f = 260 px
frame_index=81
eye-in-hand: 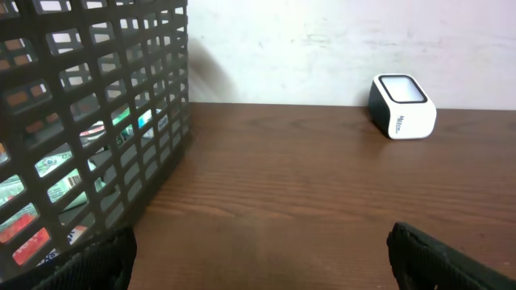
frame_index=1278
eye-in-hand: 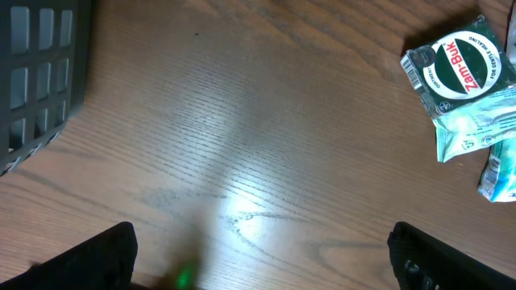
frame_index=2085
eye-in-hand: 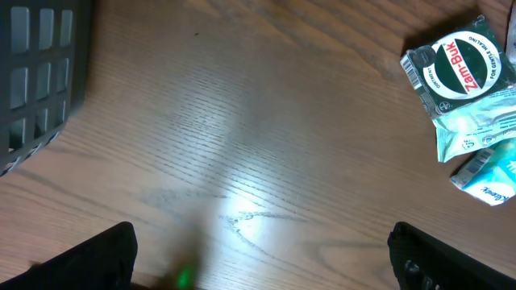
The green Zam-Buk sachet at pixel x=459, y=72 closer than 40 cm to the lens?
yes
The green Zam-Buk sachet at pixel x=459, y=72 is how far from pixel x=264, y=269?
30.9 cm
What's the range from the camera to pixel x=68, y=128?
27.6 cm
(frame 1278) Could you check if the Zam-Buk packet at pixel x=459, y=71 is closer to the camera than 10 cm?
no
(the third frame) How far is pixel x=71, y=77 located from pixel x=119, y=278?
20.4 cm
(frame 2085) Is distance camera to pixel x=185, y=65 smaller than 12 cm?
no
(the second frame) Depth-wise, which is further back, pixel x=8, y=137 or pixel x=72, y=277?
pixel x=8, y=137
